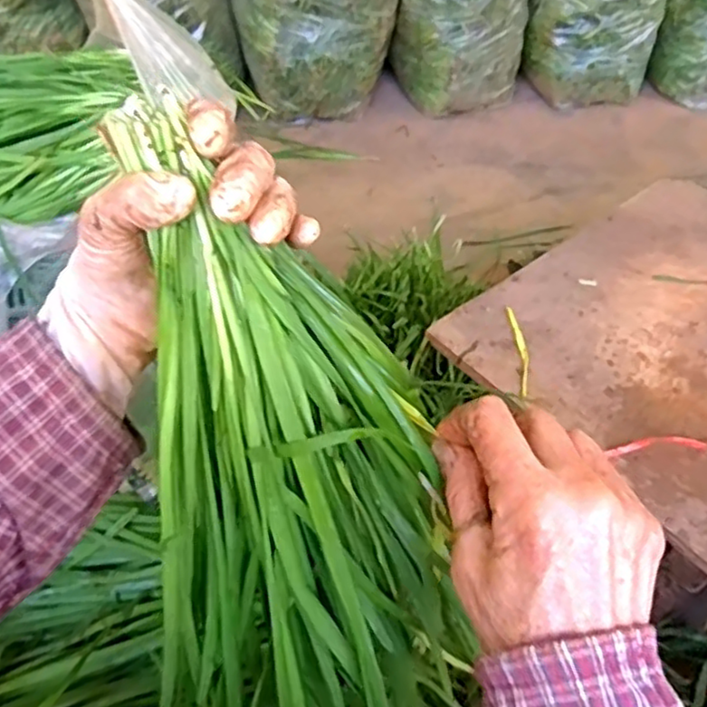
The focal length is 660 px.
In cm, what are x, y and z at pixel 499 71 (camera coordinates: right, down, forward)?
(33.9, -65.5, 145.5)

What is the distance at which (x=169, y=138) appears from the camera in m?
0.27

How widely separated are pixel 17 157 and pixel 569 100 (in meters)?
1.29

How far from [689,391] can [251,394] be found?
1.380 ft

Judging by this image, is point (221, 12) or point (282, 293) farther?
point (221, 12)

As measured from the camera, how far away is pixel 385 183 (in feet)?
4.39

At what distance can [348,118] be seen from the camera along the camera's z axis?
1473 mm

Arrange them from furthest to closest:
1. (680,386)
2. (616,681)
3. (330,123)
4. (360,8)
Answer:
1. (330,123)
2. (360,8)
3. (680,386)
4. (616,681)

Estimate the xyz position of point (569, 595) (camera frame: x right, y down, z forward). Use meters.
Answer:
(0.078, 0.086, 0.236)

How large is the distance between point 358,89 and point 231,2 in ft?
1.06

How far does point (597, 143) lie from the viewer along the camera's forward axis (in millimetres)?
1437

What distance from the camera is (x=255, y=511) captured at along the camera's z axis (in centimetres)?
31.7

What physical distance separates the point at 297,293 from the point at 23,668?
0.54 meters

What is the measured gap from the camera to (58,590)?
66.3 cm

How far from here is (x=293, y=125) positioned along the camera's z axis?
1485 mm

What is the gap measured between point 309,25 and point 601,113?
739 mm

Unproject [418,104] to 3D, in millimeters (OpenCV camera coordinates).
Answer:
(156, -592, 1504)

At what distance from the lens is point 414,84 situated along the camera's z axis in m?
1.48

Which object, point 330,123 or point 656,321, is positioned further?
point 330,123

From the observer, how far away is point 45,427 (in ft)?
1.05

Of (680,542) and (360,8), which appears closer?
(680,542)

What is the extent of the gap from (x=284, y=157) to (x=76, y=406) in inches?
46.70

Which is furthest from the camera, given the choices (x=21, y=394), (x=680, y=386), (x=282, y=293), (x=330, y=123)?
(x=330, y=123)
